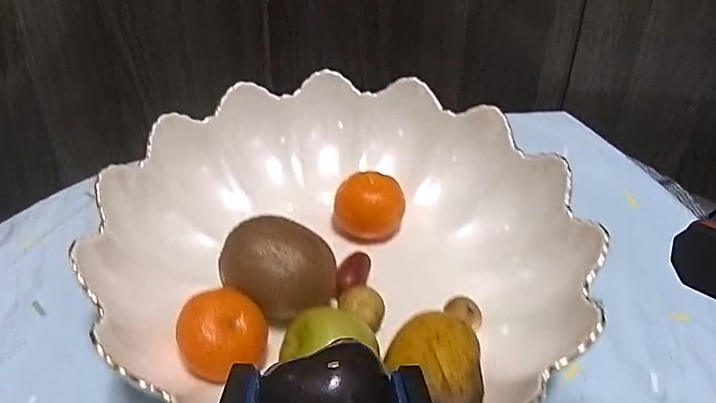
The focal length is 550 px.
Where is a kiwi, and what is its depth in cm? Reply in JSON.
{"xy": [274, 260], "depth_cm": 28.0}
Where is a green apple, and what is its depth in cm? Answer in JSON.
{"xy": [313, 329], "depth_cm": 24.9}
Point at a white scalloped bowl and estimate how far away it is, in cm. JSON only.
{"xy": [489, 228], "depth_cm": 34.9}
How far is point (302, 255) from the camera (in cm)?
28.5
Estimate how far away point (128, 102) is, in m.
0.541
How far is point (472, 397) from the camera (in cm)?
22.6
